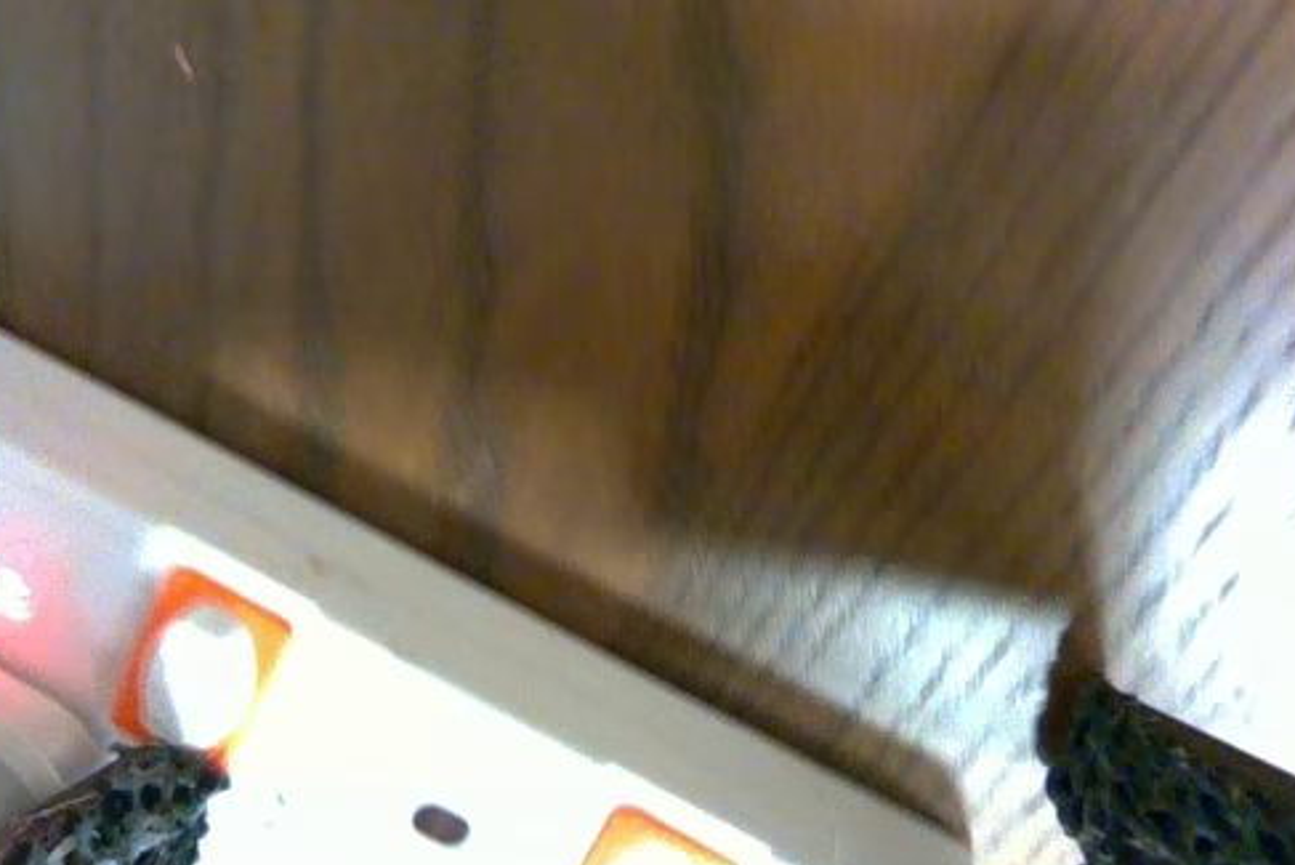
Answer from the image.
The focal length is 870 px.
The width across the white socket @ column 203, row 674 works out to 0.012 metres.
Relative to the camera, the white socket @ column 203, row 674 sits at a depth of 0.096 metres.
